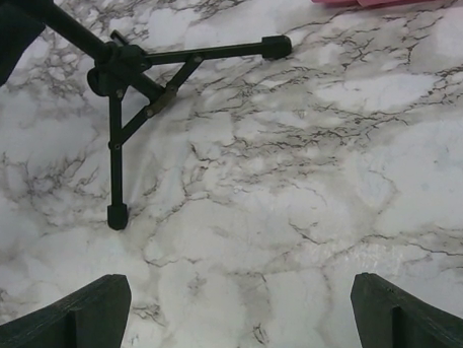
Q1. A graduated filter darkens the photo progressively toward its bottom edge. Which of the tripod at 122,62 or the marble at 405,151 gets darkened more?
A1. the marble

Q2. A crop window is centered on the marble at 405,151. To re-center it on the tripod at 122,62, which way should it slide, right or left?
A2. left

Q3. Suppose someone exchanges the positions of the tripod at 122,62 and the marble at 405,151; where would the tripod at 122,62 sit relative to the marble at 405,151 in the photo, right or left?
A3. right

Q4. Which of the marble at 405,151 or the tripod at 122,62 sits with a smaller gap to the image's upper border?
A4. the tripod

